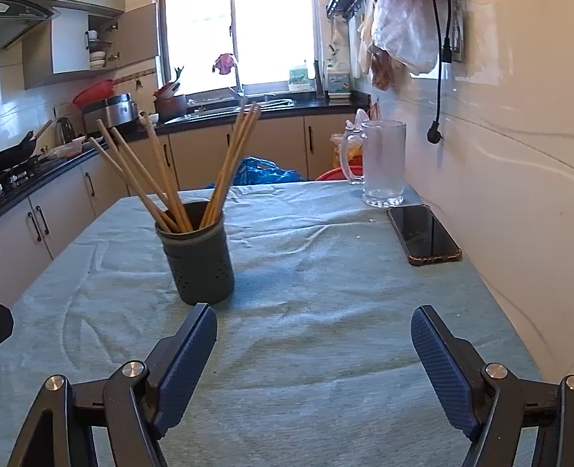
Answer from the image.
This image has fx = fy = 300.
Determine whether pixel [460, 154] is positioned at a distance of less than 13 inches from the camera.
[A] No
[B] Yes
[A] No
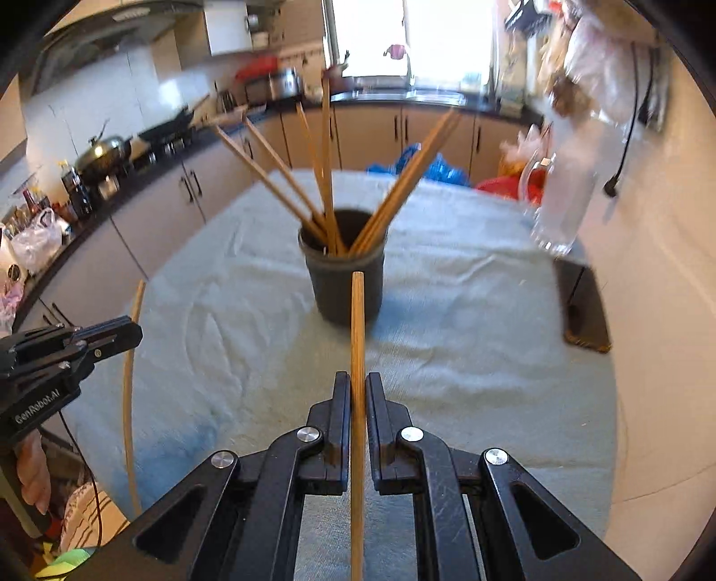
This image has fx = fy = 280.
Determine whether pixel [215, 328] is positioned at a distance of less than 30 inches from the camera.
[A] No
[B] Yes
[B] Yes
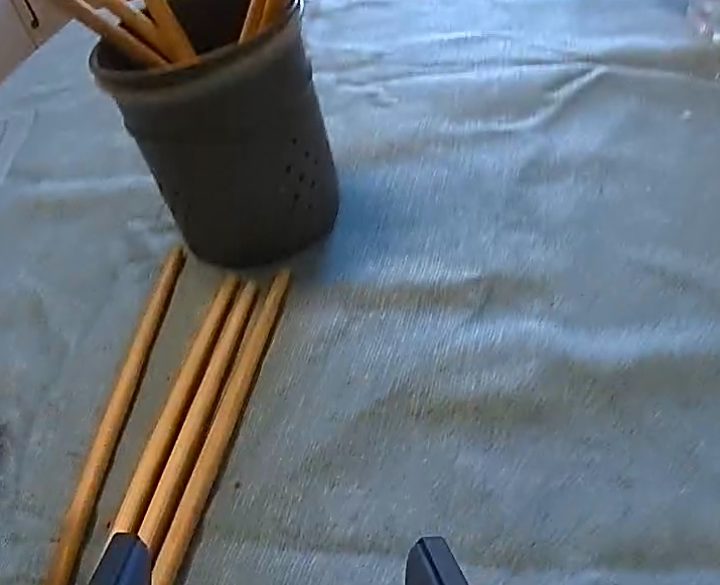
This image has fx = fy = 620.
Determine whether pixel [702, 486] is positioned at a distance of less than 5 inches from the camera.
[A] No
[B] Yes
[A] No
